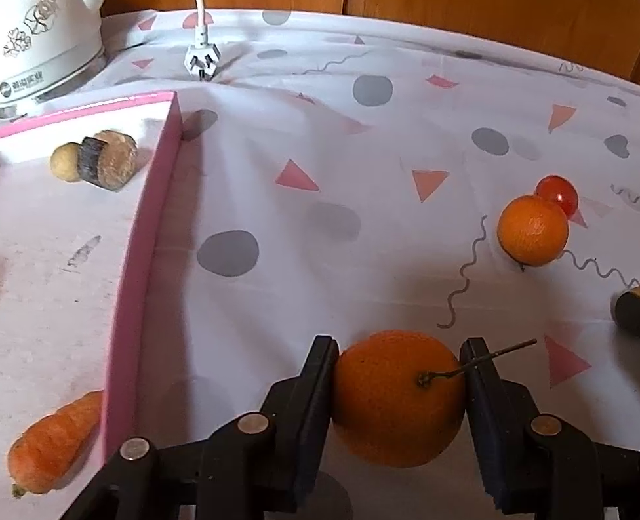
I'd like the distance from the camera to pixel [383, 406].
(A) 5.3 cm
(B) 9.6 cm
B
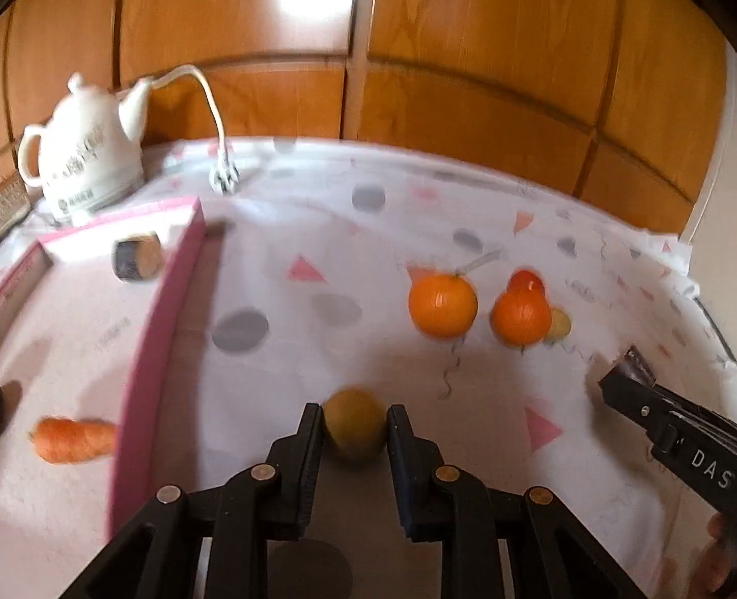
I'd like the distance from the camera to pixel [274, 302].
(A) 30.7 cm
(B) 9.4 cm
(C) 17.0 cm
C
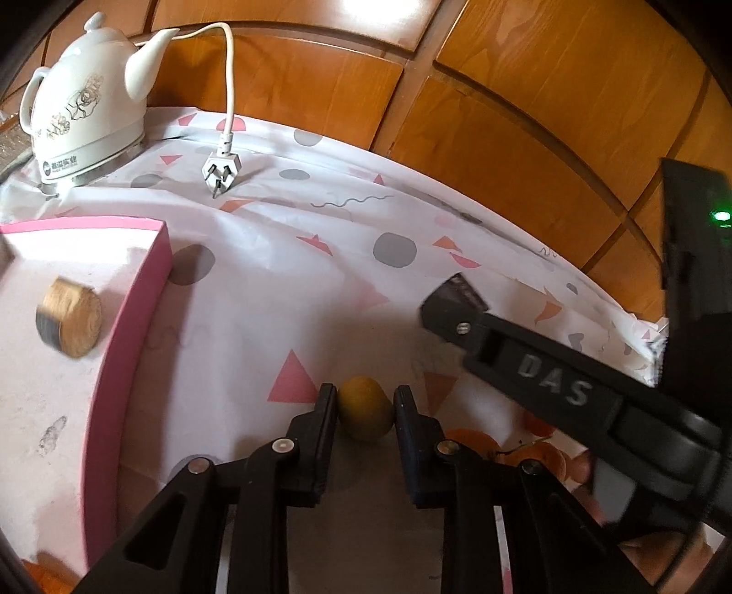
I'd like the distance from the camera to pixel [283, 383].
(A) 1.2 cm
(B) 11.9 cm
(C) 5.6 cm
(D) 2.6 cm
B
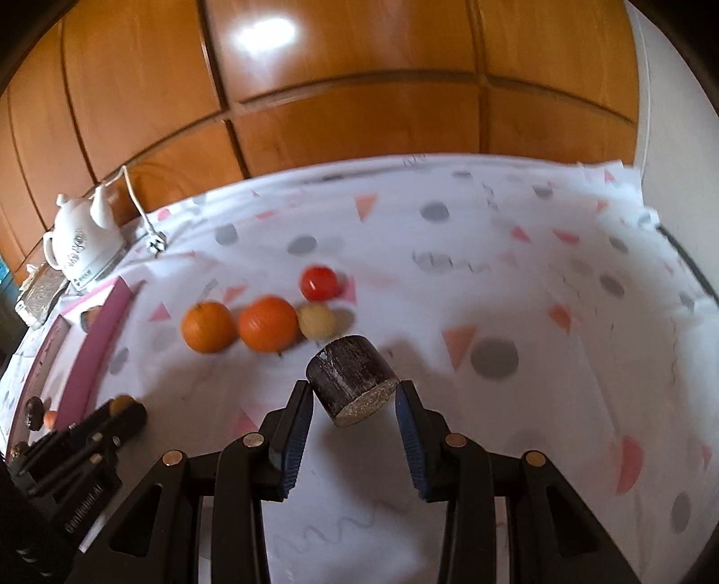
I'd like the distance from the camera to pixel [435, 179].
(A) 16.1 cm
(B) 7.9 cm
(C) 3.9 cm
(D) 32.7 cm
D
